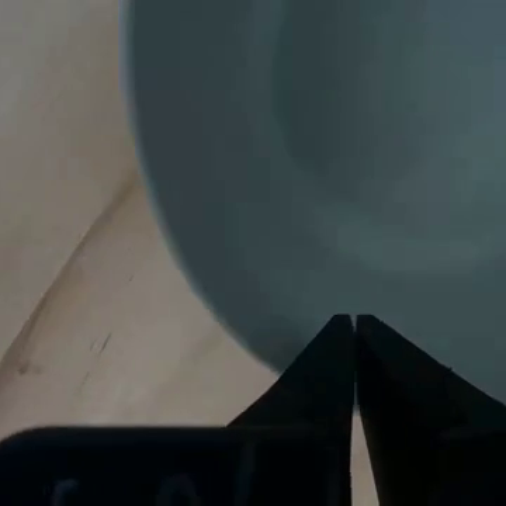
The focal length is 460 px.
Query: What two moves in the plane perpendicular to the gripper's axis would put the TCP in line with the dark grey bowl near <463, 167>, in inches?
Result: 1.6 in right, 1.2 in up
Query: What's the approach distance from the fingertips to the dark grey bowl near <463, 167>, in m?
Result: 0.063 m
